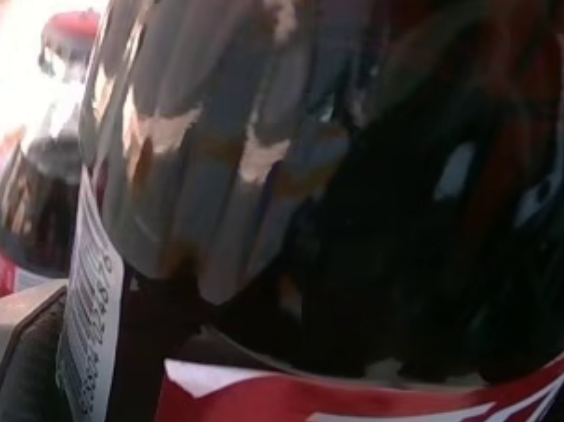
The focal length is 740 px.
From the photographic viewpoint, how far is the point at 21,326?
77mm

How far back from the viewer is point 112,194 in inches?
2.42

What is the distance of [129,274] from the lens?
0.06m

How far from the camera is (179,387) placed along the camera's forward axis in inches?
2.40

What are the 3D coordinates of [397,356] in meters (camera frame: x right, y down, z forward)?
(0.009, 0.011, 0.058)

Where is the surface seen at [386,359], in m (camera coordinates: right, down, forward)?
(0.008, 0.012, 0.058)

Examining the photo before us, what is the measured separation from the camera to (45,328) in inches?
3.11

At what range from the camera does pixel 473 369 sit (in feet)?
0.20

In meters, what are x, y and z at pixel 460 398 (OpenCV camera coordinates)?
(0.015, 0.016, 0.061)

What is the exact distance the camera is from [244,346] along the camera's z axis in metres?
0.06

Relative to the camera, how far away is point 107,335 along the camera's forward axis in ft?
0.21

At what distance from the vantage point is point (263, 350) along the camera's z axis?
58 millimetres
